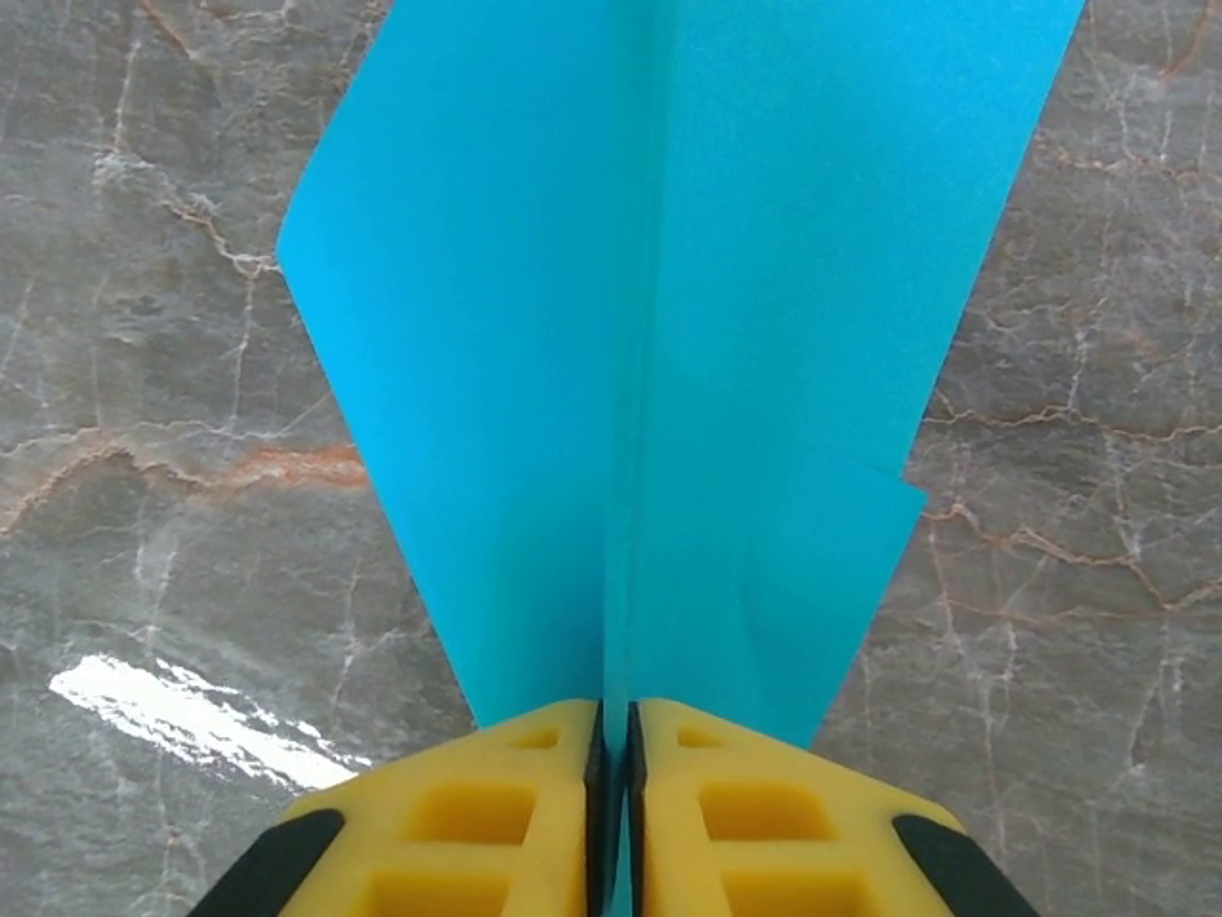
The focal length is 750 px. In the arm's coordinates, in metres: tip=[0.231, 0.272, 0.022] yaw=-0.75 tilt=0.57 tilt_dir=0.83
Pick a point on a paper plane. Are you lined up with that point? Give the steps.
Paper plane: at (650, 344)
Spot straight below the gripper: (621, 733)
Gap right in the image: about 0.003 m
Gap up in the image: about 0.051 m
Image right, in the arm's axes = (cos(yaw), sin(yaw)) = (cos(-0.75), sin(-0.75)) = (0.732, -0.682)
Image up, in the arm's axes = (-sin(yaw), cos(yaw)) = (0.682, 0.732)
Move = gap right * image right + gap up * image up = 0.003 * (0.732, -0.682) + 0.051 * (0.682, 0.732) = (0.037, 0.035) m
Goal = tip + move = (0.231, 0.272) + (0.037, 0.035) = (0.268, 0.307) m
Distance to move = sqrt(0.037^2 + 0.035^2) = 0.051 m
Lined up (within 0.02 m)? 0.051 >= 0.02, so no
